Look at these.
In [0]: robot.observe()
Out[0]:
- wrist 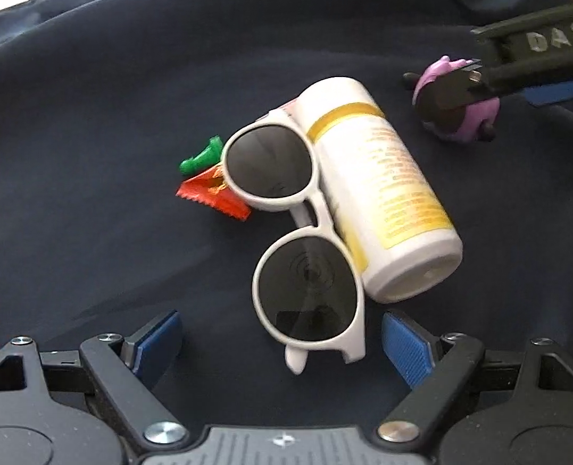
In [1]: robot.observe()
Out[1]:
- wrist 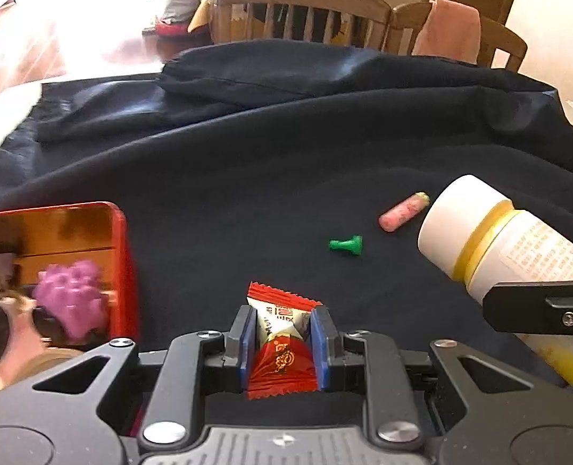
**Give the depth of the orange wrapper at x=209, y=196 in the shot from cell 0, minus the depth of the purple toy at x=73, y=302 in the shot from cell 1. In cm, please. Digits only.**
-4.1

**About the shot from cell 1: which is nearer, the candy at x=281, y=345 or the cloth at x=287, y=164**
candy

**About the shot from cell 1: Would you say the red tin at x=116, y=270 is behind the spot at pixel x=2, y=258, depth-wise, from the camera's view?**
no

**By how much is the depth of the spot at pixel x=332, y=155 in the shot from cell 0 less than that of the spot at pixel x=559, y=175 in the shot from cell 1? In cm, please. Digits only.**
23.3

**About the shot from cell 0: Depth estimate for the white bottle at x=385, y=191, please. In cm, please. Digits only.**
15.3

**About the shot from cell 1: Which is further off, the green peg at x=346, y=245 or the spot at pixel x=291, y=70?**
spot at pixel x=291, y=70

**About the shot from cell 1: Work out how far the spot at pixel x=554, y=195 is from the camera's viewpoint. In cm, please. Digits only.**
39.6

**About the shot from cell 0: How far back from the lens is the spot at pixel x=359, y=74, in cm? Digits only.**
24.2

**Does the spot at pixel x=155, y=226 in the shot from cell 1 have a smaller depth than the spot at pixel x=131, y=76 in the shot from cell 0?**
no

